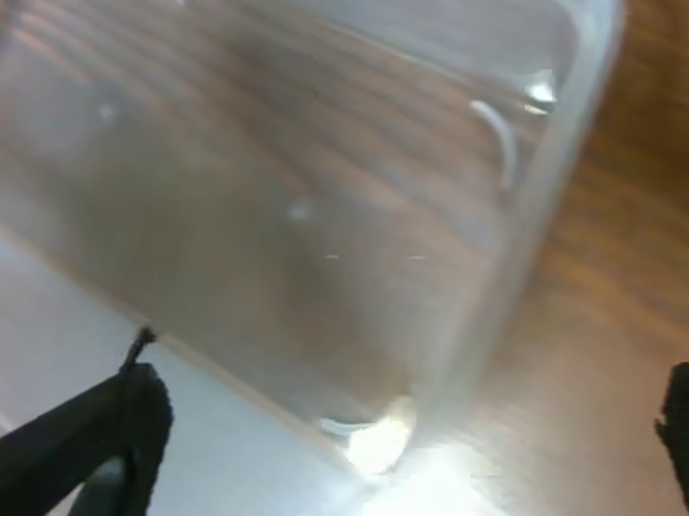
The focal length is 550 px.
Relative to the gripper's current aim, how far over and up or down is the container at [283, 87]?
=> 6 centimetres to the left and 2 centimetres up.
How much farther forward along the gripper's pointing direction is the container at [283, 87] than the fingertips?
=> Estimated 17 centimetres.
